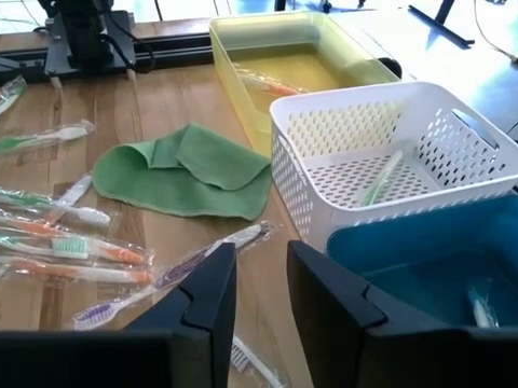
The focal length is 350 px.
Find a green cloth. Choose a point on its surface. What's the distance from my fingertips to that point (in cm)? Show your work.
Where the fingertips would meet: at (267, 253), depth ≈ 10.9 cm
Green cloth: at (187, 174), depth ≈ 37.4 cm
Forward = object depth - fingertip depth = 37.4 - 10.9 = 26.5 cm
Right of the fingertips ≈ -6.0 cm
Down from the fingertips ≈ -4.0 cm
Distance = sqrt(forward^2 + right^2 + down^2) = sqrt(26.5^2 + (-6.0)^2 + (-4.0)^2) = 27.5 cm
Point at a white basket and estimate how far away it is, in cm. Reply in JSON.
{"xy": [342, 128], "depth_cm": 37.5}
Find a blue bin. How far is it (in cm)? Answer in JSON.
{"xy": [426, 253], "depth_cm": 30.6}
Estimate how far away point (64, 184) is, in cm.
36.7
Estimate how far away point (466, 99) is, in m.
2.036
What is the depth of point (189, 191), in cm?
35.9
